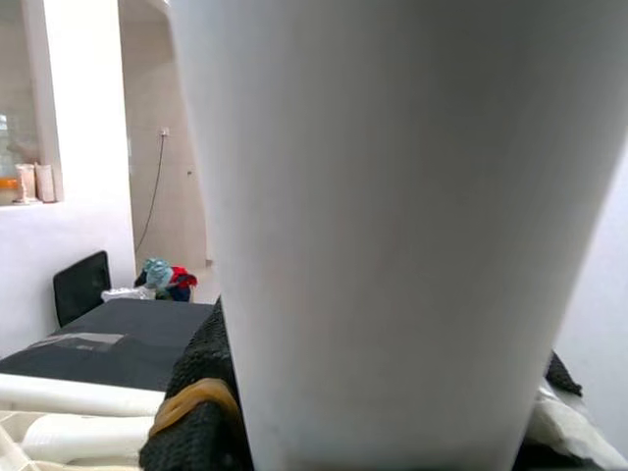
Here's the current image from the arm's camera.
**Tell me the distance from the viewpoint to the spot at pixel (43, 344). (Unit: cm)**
63.2 centimeters

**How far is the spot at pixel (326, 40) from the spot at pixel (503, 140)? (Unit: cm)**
2.2 centimeters

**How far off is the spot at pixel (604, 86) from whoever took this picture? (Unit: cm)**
4.4 centimeters

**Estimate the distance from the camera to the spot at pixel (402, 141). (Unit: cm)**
4.3 centimeters

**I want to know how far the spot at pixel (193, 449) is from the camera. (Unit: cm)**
6.0 centimeters

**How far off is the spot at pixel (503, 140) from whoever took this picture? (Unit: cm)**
4.3 centimeters

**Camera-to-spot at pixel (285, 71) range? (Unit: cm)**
4.3 centimeters

